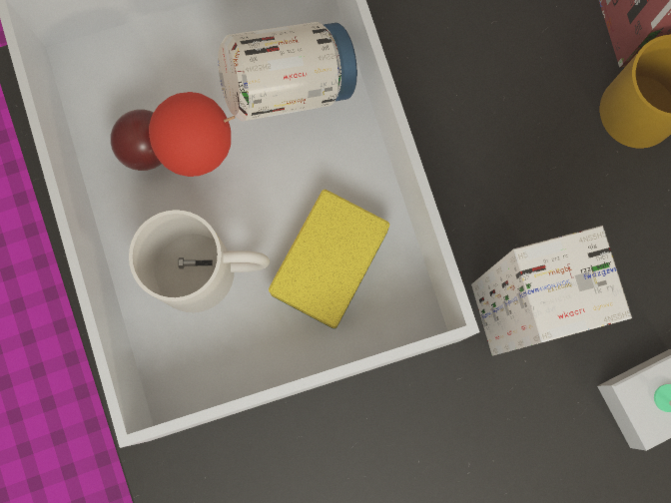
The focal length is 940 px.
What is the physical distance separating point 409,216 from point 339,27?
0.612 ft

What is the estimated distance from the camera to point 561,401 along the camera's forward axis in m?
0.87

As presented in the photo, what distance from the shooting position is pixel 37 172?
899 mm

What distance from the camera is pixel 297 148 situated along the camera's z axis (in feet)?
2.95

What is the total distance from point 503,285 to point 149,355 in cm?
33.8

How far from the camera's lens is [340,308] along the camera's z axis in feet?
2.76

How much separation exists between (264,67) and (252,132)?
0.13 metres

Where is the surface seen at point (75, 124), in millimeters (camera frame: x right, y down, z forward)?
(-250, -122, 903)

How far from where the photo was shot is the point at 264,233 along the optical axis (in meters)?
0.89

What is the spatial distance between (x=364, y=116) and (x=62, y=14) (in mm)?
295

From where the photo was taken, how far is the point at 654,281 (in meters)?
0.88

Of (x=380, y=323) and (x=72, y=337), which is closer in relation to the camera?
(x=380, y=323)

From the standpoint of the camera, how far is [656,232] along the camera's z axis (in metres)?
0.89

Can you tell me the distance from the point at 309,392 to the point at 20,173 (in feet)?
3.06

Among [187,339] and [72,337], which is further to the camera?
[72,337]

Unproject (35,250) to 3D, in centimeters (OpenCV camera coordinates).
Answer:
(-50.4, -0.3, 157.9)

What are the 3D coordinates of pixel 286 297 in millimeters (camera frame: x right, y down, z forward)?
(-44, 42, 842)

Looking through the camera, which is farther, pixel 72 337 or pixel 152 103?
pixel 72 337

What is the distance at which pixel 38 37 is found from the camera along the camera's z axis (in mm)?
890

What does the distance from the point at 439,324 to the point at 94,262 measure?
1.042 ft

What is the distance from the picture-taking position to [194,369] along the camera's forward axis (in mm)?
867
